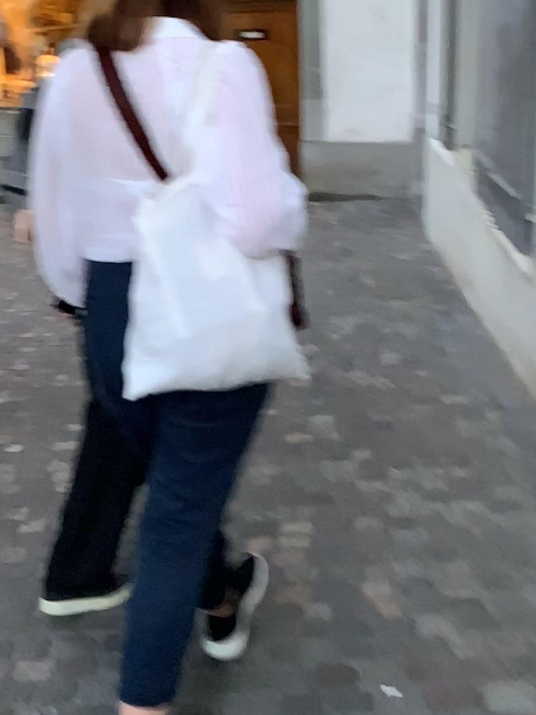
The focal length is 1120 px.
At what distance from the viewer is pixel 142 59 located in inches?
72.6

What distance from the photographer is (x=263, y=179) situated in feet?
5.95

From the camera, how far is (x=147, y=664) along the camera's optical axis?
2.15 meters

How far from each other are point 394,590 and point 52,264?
136cm

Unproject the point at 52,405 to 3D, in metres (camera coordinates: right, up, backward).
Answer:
(-0.88, -0.20, -4.63)

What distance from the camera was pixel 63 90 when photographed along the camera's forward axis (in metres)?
1.97

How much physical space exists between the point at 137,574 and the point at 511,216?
9.67 ft

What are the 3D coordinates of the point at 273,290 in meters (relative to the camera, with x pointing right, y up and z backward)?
(0.01, 0.11, -1.85)

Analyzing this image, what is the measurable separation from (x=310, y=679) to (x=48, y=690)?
1.96 ft

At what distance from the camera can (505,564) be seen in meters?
3.05

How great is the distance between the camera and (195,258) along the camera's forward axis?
1780 mm

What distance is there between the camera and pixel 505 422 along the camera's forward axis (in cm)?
417

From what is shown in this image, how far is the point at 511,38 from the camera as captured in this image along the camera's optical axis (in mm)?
4433

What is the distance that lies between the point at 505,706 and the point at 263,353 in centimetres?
107

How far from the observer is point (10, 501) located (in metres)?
3.71

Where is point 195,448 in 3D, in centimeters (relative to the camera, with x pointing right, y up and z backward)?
(-13, -16, -203)
